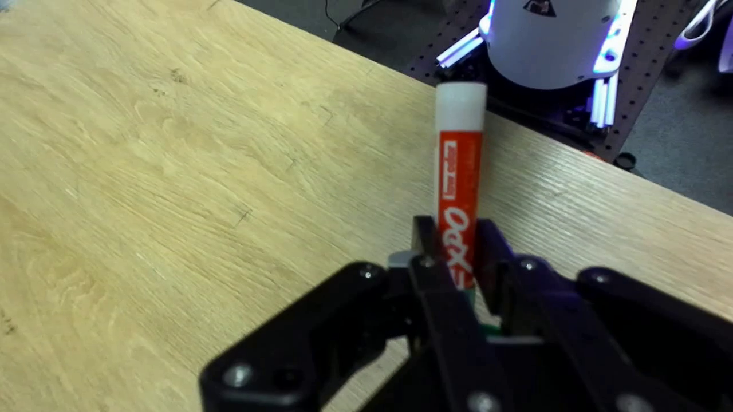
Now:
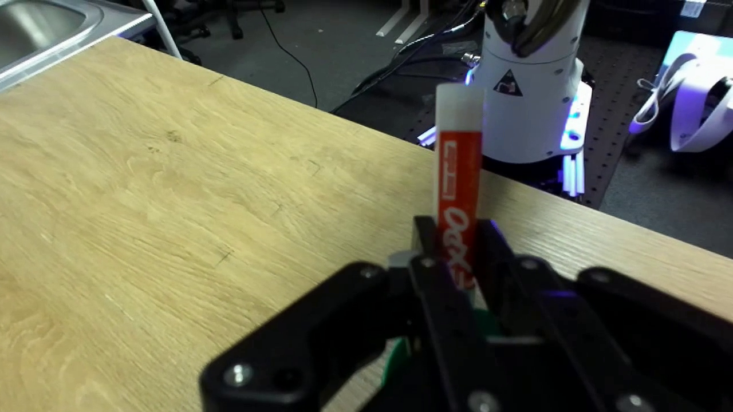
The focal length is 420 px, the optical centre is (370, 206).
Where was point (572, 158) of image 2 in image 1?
[605, 82]
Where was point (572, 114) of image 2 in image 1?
[612, 33]
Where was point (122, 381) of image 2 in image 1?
[164, 335]
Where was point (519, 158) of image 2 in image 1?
[547, 84]
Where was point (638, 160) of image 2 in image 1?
[678, 80]
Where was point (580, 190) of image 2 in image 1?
[609, 120]
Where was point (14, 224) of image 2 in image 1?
[37, 177]
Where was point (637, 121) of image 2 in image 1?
[684, 37]
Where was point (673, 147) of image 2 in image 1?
[721, 68]
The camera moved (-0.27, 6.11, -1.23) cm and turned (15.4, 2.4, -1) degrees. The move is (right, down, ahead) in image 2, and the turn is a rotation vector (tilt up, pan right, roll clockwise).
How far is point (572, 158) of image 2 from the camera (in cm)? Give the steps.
Same point in image 1: (605, 82)
Lens distortion: small
Corrected for the turn = (605, 82) rotated by (-15.4, -2.4, 1) degrees = (575, 203)
Disparity in y = 203 - 158 = 45 px
Pixels from centre = 203 - 206 = -3 px
Depth = (focal length * move down - pixels from centre * move ahead) / disparity = (420 * 6.11 - (-3) * (-1.23)) / 45 = (2566.2 - 3.69) / 45 = 2562.51 / 45 = 56.9 cm
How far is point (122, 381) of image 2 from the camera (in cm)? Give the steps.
Same point in image 1: (164, 335)
Lens distortion: small
Corrected for the turn = (164, 335) rotated by (-15.4, -2.4, 1) degrees = (108, 474)
Disparity in y = 474 - 381 = 93 px
Pixels from centre = 474 - 206 = 268 px
Depth = (focal length * move down - pixels from centre * move ahead) / disparity = (420 * 6.11 - 268 * (-1.23)) / 93 = (2566.2 - (-329.64)) / 93 = 2895.84 / 93 = 31.1 cm
